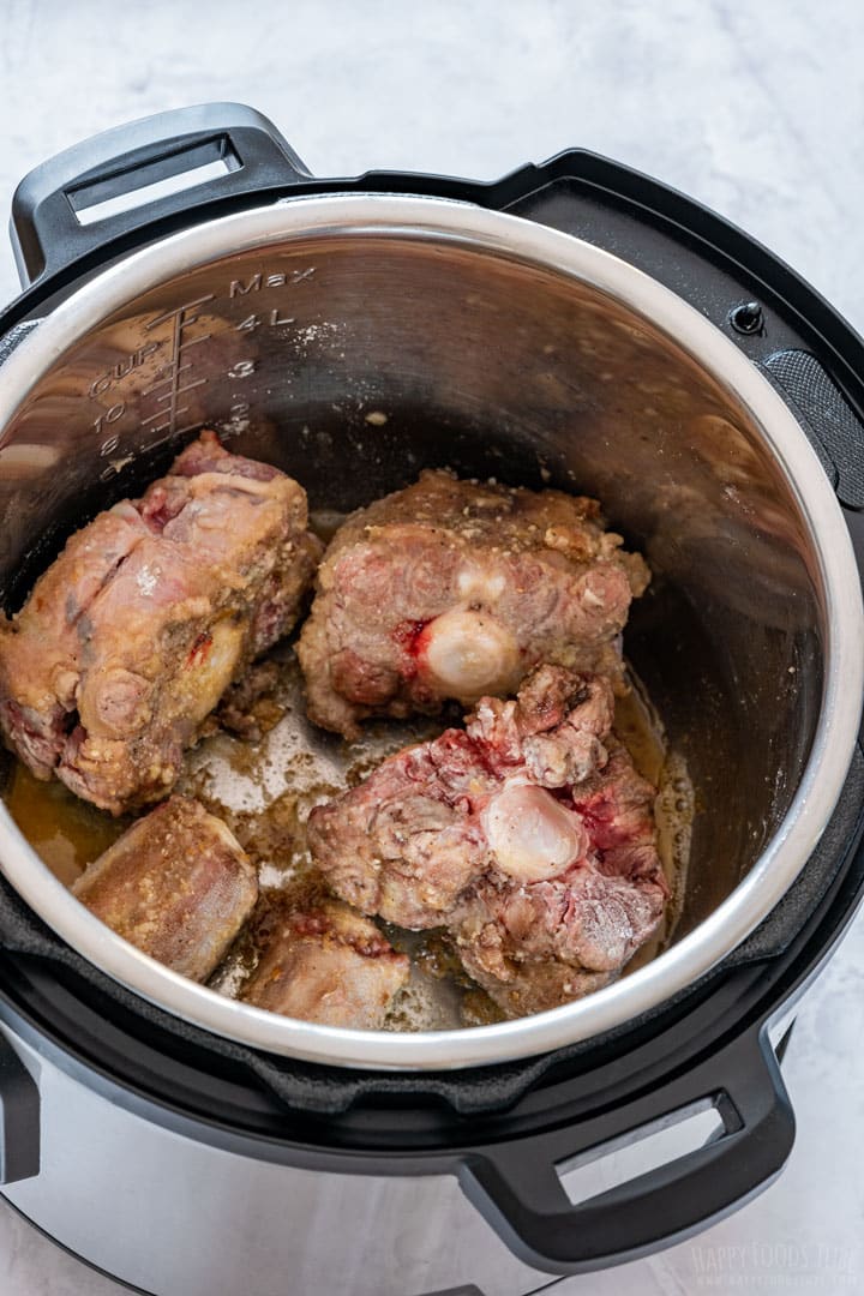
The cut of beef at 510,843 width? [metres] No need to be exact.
About 0.10 meters, judging by the image.
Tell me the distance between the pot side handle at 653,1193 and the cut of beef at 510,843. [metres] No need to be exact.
They're about 0.13 meters apart.
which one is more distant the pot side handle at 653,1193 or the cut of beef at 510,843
Farther: the cut of beef
